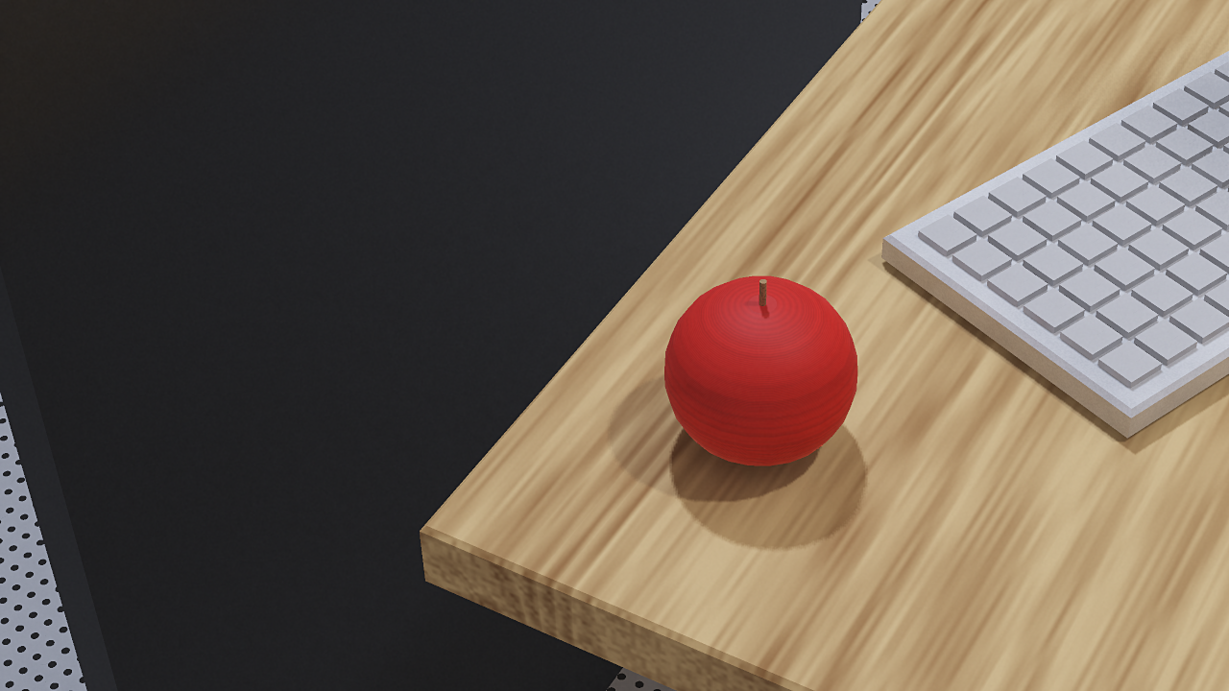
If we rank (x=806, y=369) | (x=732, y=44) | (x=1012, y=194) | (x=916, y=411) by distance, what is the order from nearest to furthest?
(x=806, y=369) < (x=916, y=411) < (x=1012, y=194) < (x=732, y=44)

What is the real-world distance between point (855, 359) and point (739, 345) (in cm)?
4.6

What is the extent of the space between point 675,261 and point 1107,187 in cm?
17.4

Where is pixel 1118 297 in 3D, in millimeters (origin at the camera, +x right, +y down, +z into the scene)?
(189, -18, 828)

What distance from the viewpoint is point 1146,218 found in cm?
86.5

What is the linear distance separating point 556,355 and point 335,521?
0.209m

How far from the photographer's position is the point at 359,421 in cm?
106.4

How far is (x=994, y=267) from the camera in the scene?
0.843m

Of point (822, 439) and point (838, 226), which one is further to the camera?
point (838, 226)

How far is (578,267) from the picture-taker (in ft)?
4.023

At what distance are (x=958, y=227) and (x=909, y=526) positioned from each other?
0.147m

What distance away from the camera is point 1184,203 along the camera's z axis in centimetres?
86.8

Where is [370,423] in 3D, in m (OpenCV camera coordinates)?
(-0.119, 0.038, 1.074)

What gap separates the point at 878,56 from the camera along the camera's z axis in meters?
0.977

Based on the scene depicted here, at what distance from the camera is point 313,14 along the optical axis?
3.001 feet

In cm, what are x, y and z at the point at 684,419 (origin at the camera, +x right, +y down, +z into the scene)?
(2.4, 2.6, 77.0)

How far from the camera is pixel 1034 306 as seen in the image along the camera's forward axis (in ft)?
2.708

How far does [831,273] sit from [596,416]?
0.396 ft

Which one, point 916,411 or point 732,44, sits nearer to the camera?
point 916,411

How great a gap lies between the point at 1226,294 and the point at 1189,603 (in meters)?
0.143

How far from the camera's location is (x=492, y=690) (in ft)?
4.316

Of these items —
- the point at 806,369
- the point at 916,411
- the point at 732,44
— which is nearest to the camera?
the point at 806,369
